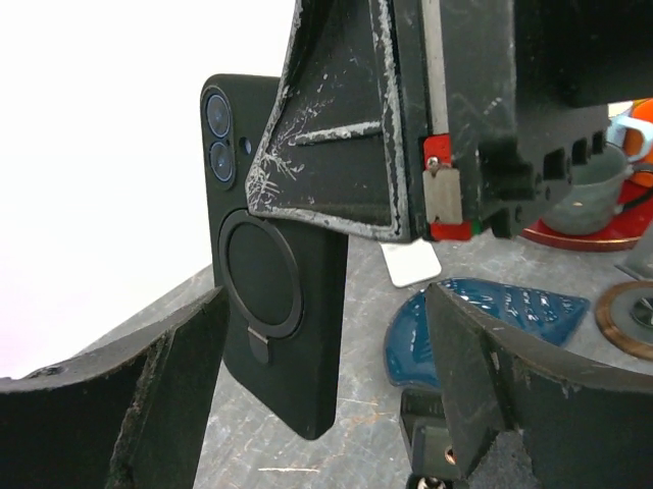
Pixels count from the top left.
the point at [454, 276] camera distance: 51.5 centimeters
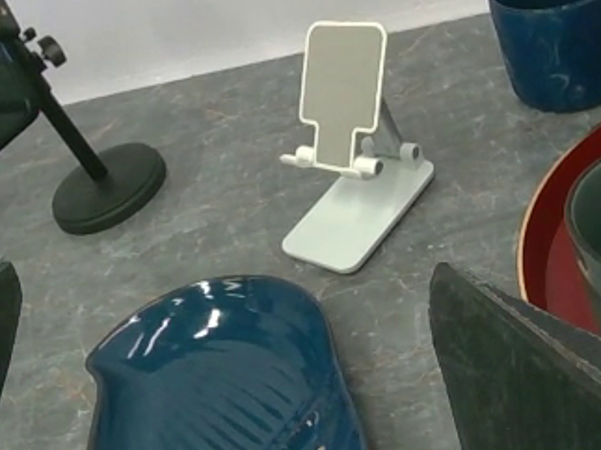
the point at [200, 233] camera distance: 56.5 centimeters
